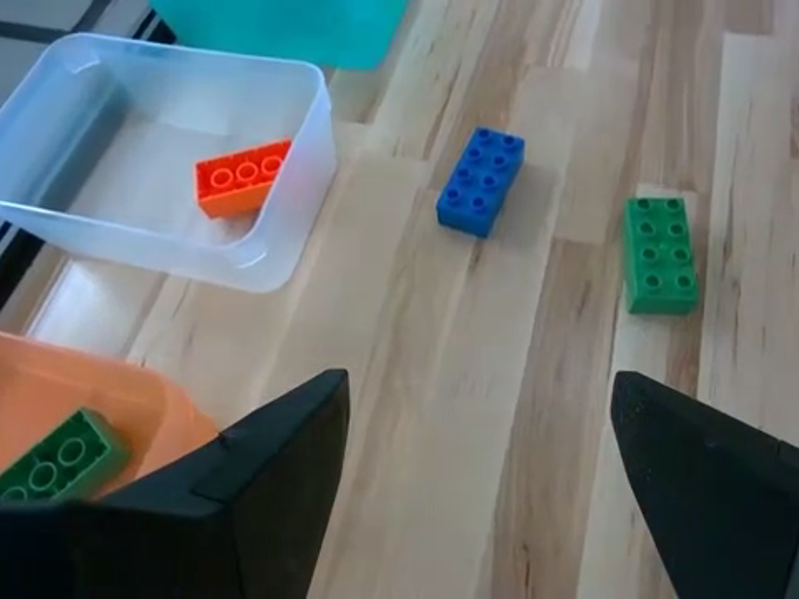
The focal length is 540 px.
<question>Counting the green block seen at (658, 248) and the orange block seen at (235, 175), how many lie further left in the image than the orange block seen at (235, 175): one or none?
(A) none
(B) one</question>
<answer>(A) none</answer>
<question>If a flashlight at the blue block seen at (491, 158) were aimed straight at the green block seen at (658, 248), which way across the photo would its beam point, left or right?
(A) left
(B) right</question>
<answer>(B) right</answer>
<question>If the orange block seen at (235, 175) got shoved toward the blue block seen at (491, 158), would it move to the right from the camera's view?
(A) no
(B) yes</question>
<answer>(B) yes</answer>
